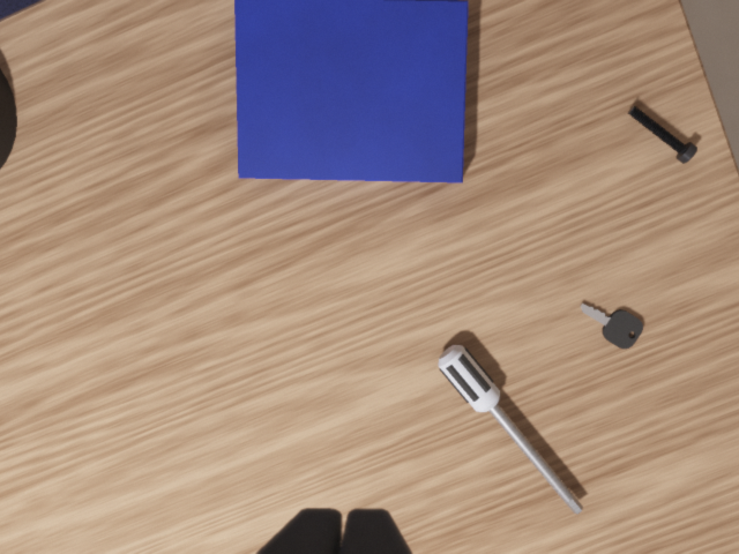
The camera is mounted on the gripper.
Input: distance camera the screwdriver at (x=487, y=399)
Output: 39.8 centimeters
Input: distance camera the box at (x=351, y=89)
Output: 37.2 centimeters
Input: distance camera pixel (x=540, y=296)
Output: 40.4 centimeters
Input: distance camera the bolt at (x=664, y=135)
Output: 37.6 centimeters
Input: distance camera the key at (x=617, y=326)
Output: 40.0 centimeters
Input: distance camera pixel (x=390, y=70)
Output: 36.8 centimeters
Input: camera to pixel (x=417, y=130) distance pls
Output: 37.2 centimeters
